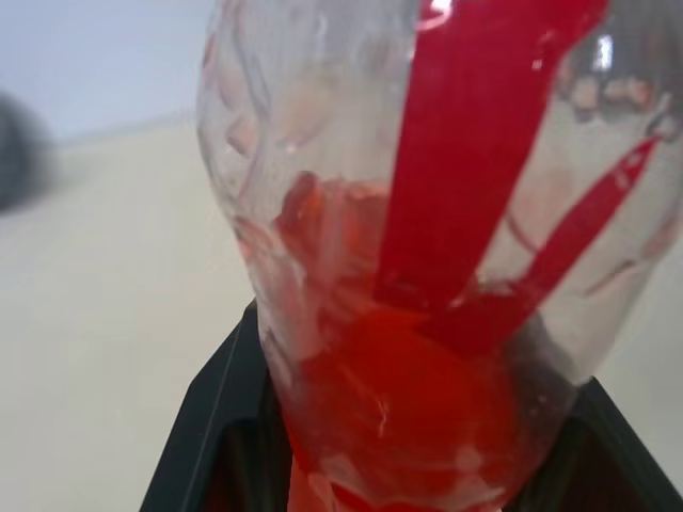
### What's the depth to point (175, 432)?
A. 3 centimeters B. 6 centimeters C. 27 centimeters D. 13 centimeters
B

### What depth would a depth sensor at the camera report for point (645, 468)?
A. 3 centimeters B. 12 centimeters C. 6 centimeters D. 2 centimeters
C

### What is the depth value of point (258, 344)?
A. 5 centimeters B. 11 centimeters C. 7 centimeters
C

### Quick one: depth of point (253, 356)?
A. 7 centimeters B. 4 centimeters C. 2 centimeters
A

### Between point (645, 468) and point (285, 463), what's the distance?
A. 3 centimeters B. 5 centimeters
B

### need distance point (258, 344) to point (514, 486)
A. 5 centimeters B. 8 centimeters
A

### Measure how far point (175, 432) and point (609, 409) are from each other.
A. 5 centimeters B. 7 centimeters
B

